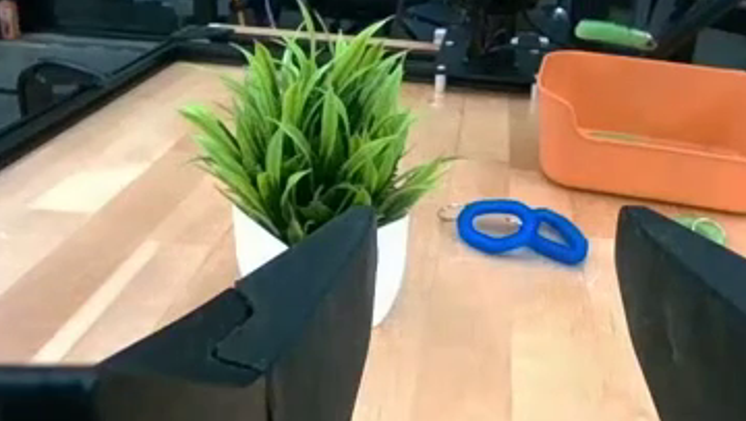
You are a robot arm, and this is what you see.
How far away from the fingertips is the potted plant? (Unit: inches) Answer in JSON. Answer: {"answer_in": 7.7}
